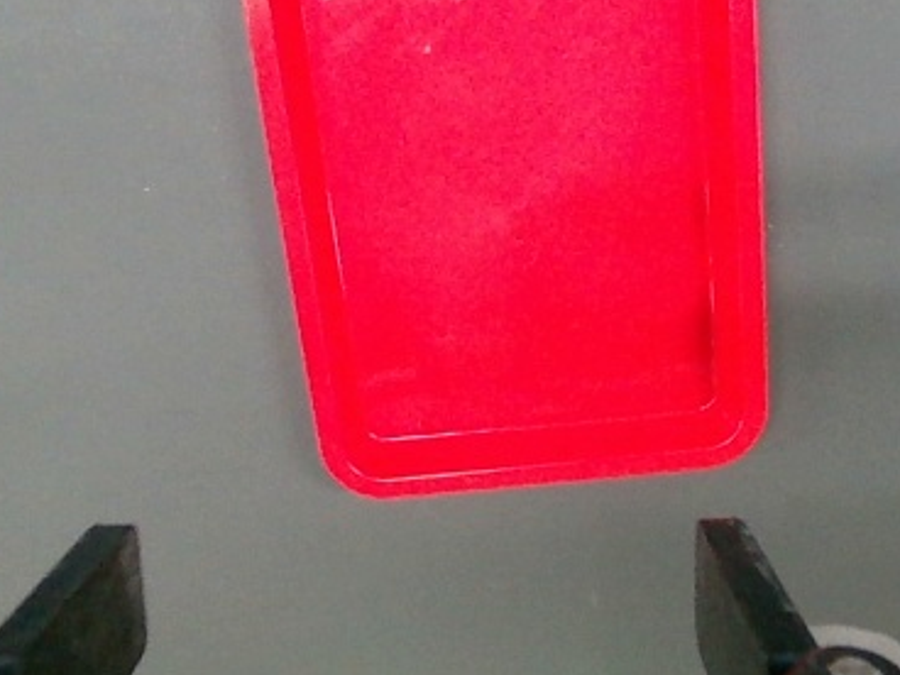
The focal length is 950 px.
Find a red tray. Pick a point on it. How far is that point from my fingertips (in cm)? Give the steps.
Where the fingertips would meet: at (422, 584), depth ≈ 16.4 cm
Red tray: at (509, 86), depth ≈ 53.1 cm
Forward = object depth - fingertip depth = 53.1 - 16.4 = 36.7 cm
Right of the fingertips ≈ 2.6 cm
Down from the fingertips ≈ -14.0 cm
Total distance = √(forward² + right² + down²) = √(36.7² + 2.6² + (-14.0)²) = 39.4 cm
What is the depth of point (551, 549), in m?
0.61
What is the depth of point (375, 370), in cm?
57.6
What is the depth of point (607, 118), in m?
0.54
